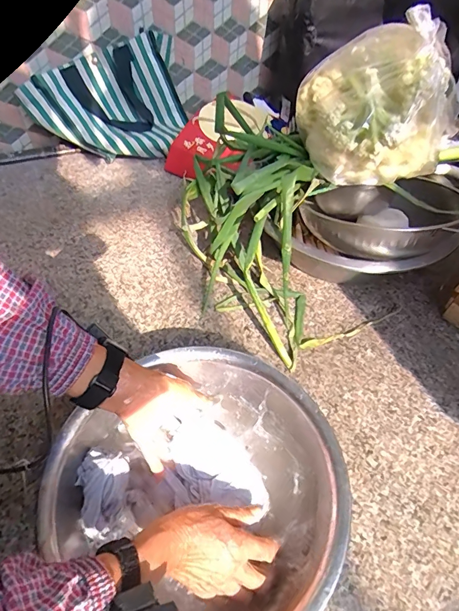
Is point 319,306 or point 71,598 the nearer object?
point 71,598

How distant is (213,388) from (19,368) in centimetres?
29.5

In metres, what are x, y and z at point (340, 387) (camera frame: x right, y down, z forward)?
(0.184, 0.137, 0.648)

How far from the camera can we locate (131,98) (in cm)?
102.2

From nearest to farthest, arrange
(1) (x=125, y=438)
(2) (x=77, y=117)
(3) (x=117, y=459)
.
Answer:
(3) (x=117, y=459) → (1) (x=125, y=438) → (2) (x=77, y=117)

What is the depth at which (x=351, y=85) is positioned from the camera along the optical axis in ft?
2.162

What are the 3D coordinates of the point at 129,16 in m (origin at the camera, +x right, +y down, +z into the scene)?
(-0.240, -0.693, 0.934)

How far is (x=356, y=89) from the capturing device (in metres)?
0.653

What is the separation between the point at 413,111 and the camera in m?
0.586

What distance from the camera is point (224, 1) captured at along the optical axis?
101.6 centimetres

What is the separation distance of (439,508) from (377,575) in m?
0.130

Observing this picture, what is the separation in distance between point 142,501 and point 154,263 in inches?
18.63

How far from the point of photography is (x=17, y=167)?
3.343 ft

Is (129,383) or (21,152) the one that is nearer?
(129,383)

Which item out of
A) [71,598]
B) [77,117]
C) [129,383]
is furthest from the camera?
[77,117]

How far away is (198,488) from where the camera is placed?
516mm

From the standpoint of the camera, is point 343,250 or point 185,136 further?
point 185,136

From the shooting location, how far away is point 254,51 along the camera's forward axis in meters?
1.127

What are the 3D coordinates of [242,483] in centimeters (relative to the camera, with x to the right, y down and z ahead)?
(1.8, 23.9, 52.1)

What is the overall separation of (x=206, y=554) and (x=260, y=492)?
0.426ft

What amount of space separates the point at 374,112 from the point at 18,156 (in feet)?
2.941

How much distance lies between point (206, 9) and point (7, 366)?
3.488 feet

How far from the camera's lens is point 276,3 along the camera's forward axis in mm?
1109
